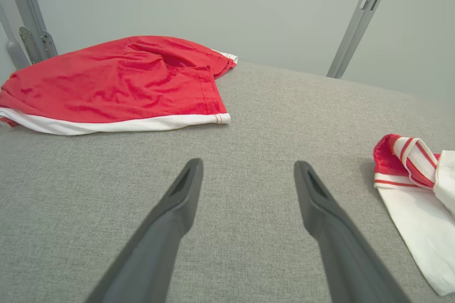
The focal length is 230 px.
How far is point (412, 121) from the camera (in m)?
0.390
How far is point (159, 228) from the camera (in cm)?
7.1
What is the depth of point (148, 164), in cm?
24.0
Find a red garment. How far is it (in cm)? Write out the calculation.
Location: (113, 84)
Endpoints: (0, 91), (214, 80)
Span in pixels = √((214 - 0)² + (91 - 80)²) = 214 px
Physical span ≈ 28.1 cm
Distance = focal length · physical span / span in pixels = 230 · 28.1 / 214 = 30.2 cm
